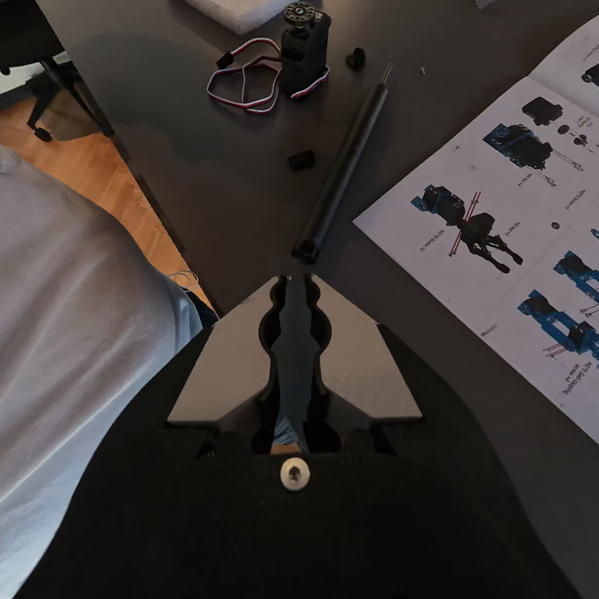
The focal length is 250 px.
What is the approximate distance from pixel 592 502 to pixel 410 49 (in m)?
0.342

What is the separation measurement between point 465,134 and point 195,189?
0.209 m

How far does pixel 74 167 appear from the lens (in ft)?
4.909

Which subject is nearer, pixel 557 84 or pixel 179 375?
pixel 179 375

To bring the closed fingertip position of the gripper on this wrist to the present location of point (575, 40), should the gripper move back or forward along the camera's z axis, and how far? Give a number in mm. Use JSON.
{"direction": "forward", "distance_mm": 56}

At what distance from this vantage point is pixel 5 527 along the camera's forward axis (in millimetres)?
117

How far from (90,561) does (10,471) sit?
130mm

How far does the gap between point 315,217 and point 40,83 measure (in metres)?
2.614

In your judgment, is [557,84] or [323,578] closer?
[323,578]

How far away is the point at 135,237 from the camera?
52.90 inches

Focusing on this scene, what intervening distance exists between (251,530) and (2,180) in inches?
8.65

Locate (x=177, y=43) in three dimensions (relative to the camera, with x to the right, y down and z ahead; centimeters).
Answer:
(-11.1, -23.2, 22.8)

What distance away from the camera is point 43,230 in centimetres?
14.6

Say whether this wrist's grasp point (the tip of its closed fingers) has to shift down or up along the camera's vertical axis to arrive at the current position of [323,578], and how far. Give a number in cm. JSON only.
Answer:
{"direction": "down", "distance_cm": 5.6}

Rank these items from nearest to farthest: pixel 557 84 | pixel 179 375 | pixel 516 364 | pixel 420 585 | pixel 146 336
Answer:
pixel 420 585 → pixel 179 375 → pixel 516 364 → pixel 146 336 → pixel 557 84

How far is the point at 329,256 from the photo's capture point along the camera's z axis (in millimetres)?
166

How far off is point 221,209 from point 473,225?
6.85 inches

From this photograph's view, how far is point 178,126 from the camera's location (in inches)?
7.84

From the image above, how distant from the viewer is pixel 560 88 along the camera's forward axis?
0.203 metres

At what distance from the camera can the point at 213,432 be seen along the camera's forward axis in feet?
0.204

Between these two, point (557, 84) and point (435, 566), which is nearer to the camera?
point (435, 566)

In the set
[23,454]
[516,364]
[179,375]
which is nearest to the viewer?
[179,375]

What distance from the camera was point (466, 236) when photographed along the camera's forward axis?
169 mm

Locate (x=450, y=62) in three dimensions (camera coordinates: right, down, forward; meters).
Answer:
(0.131, -0.206, 0.218)

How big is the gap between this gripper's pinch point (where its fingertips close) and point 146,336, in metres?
0.118

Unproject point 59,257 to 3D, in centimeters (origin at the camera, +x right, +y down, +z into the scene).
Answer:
(-14.0, -2.4, 14.6)

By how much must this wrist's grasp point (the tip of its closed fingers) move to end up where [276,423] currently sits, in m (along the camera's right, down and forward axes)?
(-0.011, 0.084, -0.009)
